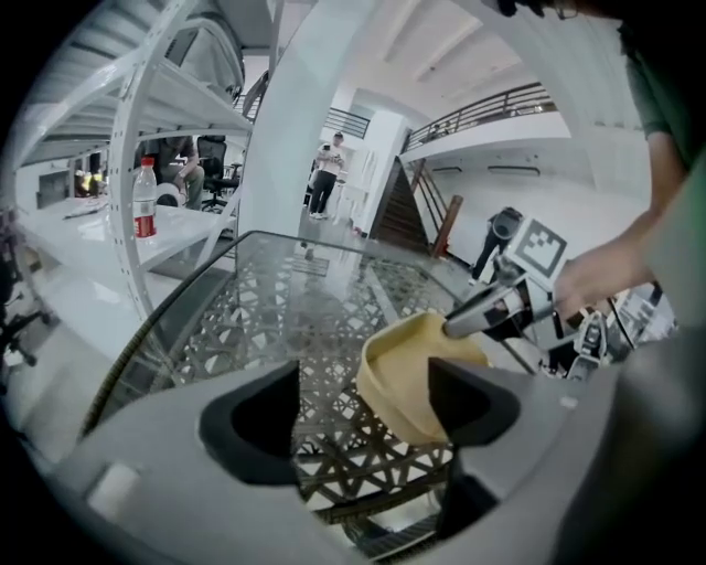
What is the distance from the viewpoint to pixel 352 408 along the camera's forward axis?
144mm

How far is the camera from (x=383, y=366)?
17.8 centimetres

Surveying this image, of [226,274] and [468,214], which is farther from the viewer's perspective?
[468,214]

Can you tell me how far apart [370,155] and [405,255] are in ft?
7.275

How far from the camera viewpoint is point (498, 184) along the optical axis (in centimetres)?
262.3

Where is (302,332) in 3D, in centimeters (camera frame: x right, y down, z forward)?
(-7.5, 6.8, 21.2)

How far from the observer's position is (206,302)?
183mm

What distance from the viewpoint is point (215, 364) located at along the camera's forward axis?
0.128 metres

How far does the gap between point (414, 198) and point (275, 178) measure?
4.137 metres

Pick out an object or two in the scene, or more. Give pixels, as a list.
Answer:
- bottle (145, 201)

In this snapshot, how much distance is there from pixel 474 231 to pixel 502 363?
13.112ft

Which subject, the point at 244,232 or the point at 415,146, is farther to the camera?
the point at 415,146

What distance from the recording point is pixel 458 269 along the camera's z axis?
3030 mm

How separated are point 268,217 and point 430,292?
0.620 meters

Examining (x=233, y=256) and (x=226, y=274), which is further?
(x=233, y=256)

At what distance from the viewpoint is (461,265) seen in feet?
11.648

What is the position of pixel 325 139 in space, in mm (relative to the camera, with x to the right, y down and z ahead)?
(-990, -4250, 4035)

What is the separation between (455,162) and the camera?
342.2cm
